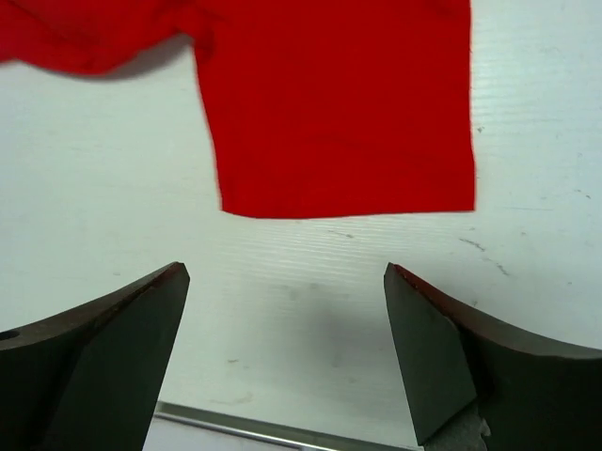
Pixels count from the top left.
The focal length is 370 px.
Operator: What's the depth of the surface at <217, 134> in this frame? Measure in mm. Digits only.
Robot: 249
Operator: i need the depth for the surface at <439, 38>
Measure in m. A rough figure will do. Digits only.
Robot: 0.21
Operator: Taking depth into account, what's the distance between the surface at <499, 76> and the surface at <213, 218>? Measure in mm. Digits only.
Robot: 197
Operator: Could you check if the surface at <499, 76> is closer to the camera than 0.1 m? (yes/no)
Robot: No.
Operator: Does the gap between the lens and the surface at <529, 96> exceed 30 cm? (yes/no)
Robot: No.
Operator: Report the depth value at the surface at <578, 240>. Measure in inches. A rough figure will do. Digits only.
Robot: 8
